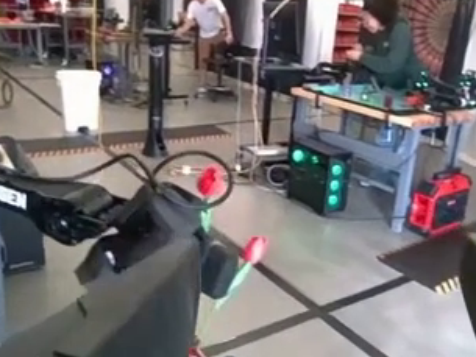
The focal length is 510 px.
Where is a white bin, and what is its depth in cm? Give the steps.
Position in the image: (77, 80)
Endpoints: (78, 70), (78, 128)
Size in pixels = 128 - 70 = 58 px
Real size ≈ 56.7 cm
Depth = focal length · real size / size in pixels = 510 · 56.7 / 58 = 498.6 cm
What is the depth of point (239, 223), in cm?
357.2
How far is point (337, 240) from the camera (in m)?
3.42
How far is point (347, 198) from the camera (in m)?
4.03
